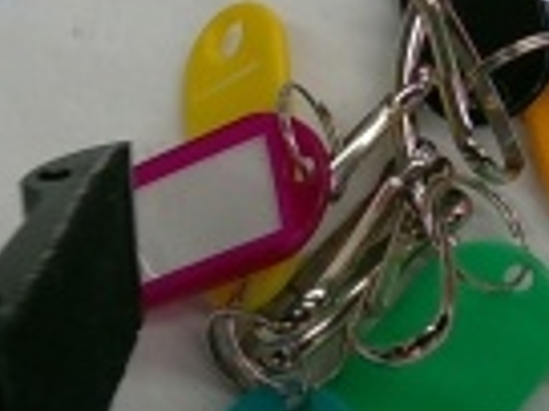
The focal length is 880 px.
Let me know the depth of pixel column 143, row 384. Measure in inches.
I'd say 5.1 inches.
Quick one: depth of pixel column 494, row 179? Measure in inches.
I'd say 4.7 inches.
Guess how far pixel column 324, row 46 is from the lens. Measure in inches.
About 5.6 inches from the camera.
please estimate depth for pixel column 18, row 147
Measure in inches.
Roughly 5.6 inches.
